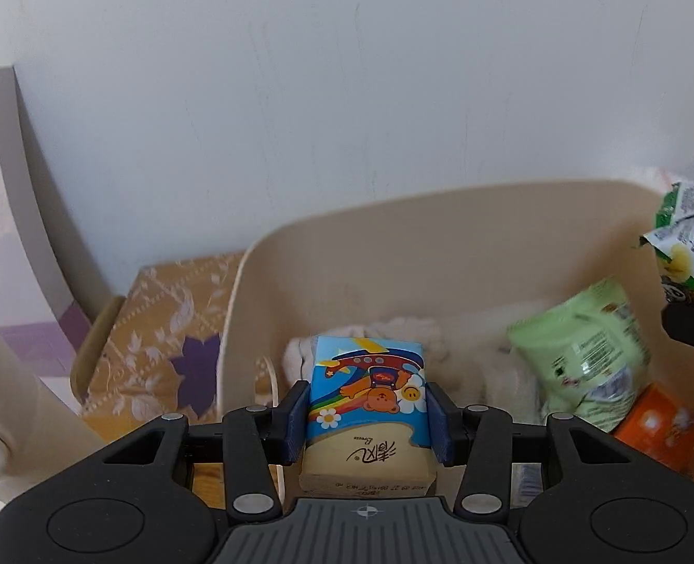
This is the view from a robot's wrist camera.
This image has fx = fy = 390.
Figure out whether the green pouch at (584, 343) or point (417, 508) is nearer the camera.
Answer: point (417, 508)
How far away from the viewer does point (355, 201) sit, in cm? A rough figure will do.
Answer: 38 cm
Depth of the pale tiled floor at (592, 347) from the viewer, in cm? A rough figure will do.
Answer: I don't see a pale tiled floor.
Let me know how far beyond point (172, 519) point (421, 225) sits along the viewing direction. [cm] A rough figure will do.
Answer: 18 cm
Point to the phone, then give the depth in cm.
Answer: I can't find the phone in this picture.
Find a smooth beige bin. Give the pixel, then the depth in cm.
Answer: (421, 229), 23 cm
